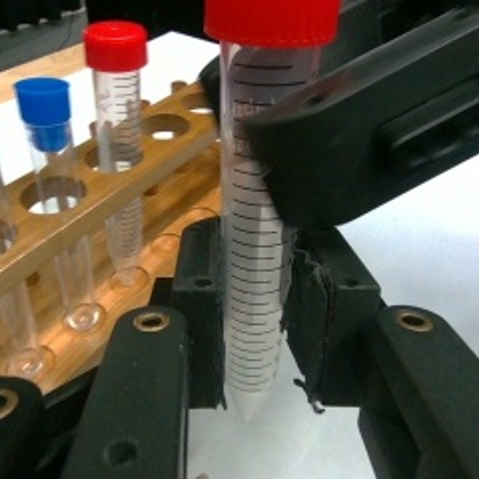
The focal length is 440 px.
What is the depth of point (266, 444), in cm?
17.7
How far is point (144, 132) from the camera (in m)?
0.196
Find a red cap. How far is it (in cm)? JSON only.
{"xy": [114, 38], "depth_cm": 13.7}
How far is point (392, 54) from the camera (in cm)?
6.7
